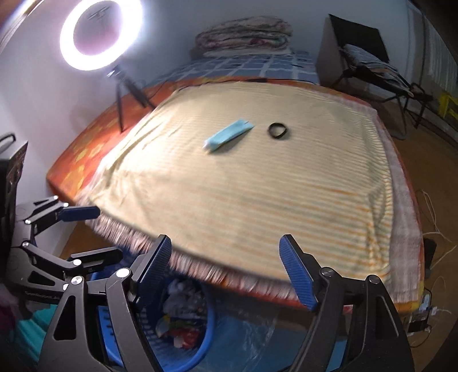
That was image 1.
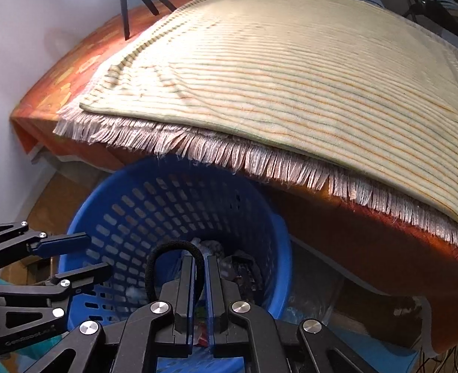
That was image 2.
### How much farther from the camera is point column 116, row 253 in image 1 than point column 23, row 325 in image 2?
0.06 meters

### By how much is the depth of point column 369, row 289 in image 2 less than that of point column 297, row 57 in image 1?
0.64 meters

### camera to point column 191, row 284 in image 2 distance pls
0.09 meters

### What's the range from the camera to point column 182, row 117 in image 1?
0.38 meters

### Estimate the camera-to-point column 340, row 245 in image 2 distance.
0.20 meters

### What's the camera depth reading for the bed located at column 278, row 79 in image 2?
0.20 meters

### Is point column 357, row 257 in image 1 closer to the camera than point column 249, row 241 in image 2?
Yes

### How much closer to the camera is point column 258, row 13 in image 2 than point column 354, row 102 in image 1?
0.06 meters

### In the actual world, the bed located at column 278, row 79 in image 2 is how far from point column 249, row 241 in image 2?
0.24 meters

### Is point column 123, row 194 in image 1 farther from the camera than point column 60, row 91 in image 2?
No

